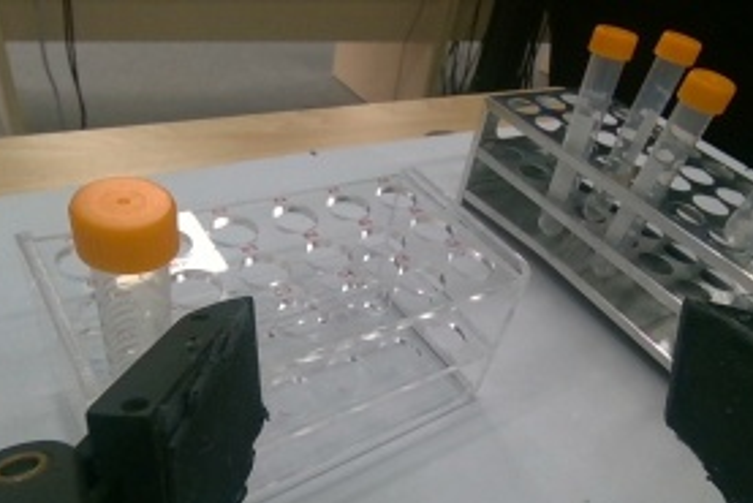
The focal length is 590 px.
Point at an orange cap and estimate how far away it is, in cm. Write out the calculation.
Location: (123, 210)
Opposite edges: (74, 231), (176, 219)
Span in pixels = √((176 − 74)² + (231 − 219)²) = 103 px
Real span ≈ 1.9 cm
Distance from the camera = focal length × real span ÷ span in pixels = 590 × 1.9 ÷ 103 = 10.9 cm
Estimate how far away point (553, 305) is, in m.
0.33
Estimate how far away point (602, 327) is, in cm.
32.5
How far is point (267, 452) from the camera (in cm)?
21.9
